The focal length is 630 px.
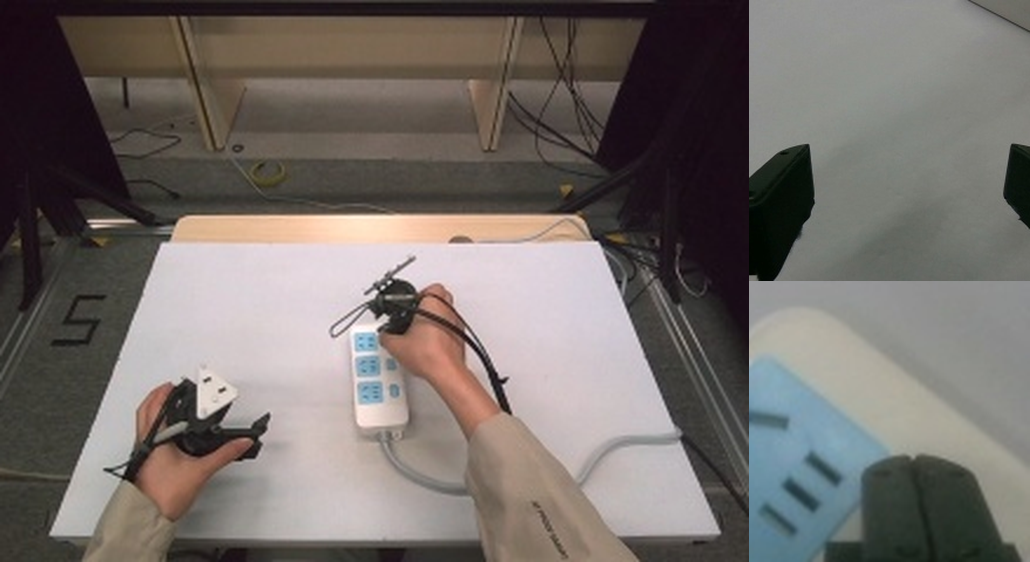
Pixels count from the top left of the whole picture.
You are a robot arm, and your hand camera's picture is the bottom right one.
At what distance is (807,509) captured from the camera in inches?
4.47

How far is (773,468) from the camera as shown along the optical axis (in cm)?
11.5

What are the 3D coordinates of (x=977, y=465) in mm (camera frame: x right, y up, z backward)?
(17, -9, -121)

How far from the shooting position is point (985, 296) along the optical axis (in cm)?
16.4

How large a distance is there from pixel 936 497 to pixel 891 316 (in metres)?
0.079

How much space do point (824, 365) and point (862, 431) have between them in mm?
15

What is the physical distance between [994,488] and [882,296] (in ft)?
0.211

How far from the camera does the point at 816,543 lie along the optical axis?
0.112m

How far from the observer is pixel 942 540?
3.24 inches

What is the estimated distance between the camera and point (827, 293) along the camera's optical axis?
6.28 inches

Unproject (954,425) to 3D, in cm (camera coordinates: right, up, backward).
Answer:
(1.2, -0.1, -12.3)

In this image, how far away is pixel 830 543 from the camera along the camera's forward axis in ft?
0.353

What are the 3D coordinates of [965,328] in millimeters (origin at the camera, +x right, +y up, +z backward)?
(19, 23, -161)

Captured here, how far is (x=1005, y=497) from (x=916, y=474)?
0.017m

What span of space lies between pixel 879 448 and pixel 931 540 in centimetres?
3.8

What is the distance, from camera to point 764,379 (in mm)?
121

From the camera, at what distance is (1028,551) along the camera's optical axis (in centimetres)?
11.4
